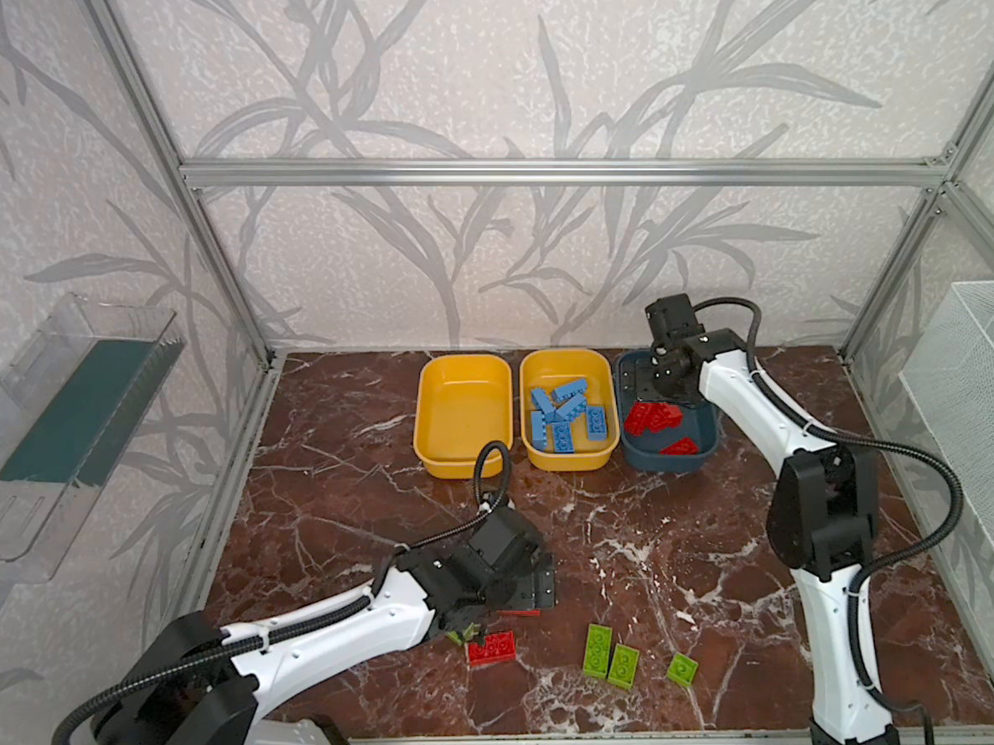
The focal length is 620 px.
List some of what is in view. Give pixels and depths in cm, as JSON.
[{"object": "small green lego brick", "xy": [682, 669], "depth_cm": 82.8}]
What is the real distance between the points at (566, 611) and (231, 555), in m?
0.527
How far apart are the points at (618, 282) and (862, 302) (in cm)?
47.7
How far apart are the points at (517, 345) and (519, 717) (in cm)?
70.0
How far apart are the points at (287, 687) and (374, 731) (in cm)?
39.5
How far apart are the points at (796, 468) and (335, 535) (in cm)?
69.9
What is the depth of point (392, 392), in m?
1.169
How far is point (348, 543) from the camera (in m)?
0.972
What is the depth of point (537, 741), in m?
0.811
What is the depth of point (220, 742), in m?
0.410
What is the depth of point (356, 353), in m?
1.234
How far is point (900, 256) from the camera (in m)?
1.070
